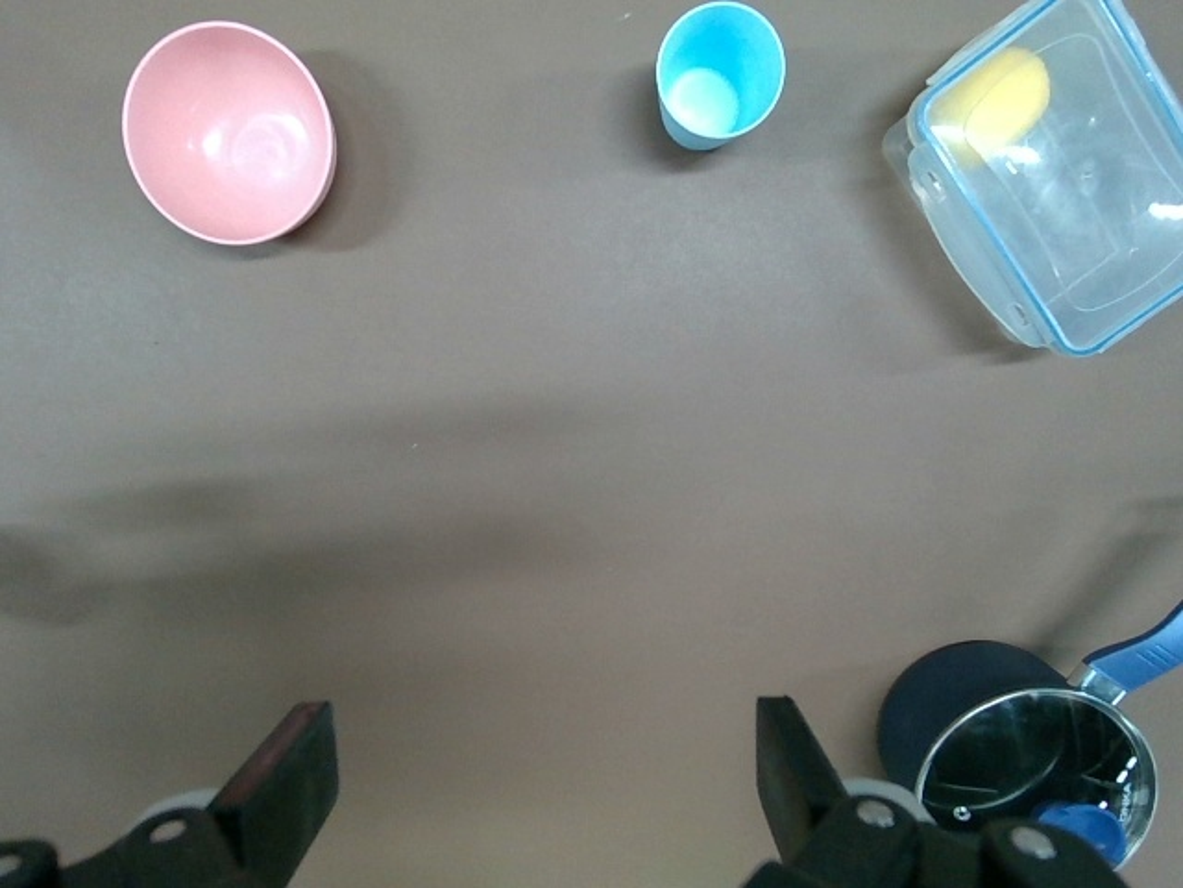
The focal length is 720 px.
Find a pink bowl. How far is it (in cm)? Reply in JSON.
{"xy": [228, 124], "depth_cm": 48.6}
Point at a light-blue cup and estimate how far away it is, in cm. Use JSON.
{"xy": [721, 56], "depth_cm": 46.9}
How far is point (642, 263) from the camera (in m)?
0.516
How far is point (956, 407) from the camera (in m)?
0.535
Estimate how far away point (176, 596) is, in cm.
56.3
